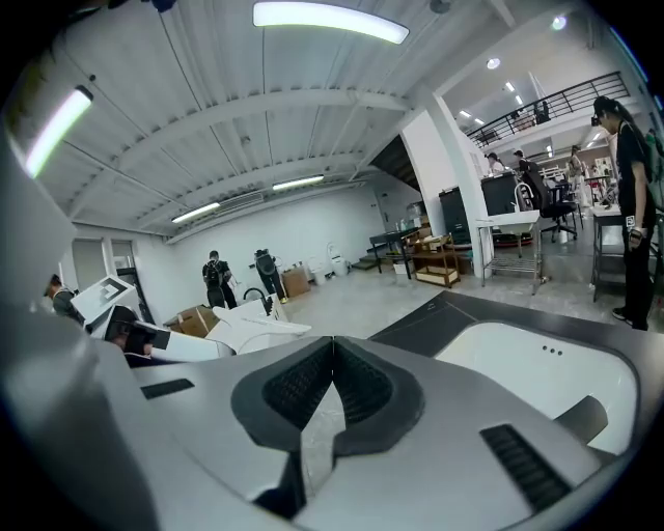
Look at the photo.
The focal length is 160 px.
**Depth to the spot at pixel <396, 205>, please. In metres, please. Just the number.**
4.74

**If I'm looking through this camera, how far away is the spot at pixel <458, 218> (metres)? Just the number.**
2.12

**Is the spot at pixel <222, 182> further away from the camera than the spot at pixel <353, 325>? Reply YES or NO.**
YES.

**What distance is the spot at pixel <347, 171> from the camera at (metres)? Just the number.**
3.88

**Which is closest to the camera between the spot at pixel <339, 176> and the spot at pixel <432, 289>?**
spot at pixel <432, 289>

